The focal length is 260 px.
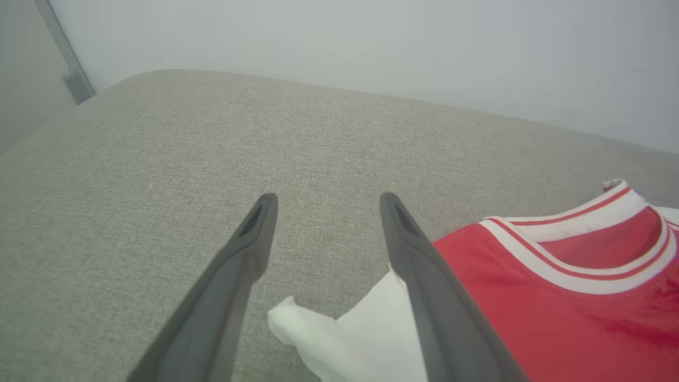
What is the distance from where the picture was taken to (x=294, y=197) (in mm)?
215

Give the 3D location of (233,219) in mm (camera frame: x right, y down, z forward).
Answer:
(-78, 28, 195)

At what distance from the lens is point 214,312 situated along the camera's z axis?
6.0 centimetres

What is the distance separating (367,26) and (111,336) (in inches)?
21.85

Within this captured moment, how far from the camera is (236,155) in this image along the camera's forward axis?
0.807 ft

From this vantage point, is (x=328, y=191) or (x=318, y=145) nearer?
(x=328, y=191)

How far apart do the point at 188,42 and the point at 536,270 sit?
0.70m

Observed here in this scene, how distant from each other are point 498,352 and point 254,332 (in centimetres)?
13.4

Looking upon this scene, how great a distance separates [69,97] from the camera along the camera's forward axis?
0.61m

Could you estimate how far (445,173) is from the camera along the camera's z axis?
253 millimetres

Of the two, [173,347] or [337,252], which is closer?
[173,347]

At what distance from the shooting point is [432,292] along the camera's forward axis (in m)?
0.07

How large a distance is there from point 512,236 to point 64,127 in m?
0.44

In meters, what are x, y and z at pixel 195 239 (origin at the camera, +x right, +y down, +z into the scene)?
(-0.100, 0.040, 0.182)

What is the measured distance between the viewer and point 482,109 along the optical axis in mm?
573

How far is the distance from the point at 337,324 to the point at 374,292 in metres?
0.03

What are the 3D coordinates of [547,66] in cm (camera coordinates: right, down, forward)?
(41.7, -23.1, 49.8)

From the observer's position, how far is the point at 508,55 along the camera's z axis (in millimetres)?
495

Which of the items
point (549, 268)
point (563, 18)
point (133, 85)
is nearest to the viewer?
point (549, 268)

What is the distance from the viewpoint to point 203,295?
6.3 centimetres

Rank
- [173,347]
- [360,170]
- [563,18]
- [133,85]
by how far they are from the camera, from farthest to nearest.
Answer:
[563,18]
[133,85]
[360,170]
[173,347]

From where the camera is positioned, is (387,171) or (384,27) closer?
(387,171)

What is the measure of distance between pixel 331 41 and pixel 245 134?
0.35m
